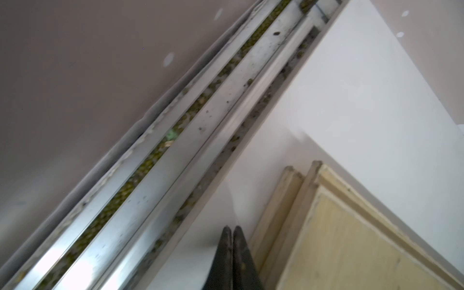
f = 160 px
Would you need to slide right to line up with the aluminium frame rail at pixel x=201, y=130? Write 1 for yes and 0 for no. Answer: 0
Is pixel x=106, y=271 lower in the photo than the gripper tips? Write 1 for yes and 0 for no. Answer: 1
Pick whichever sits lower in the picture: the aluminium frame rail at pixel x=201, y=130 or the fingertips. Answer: the fingertips
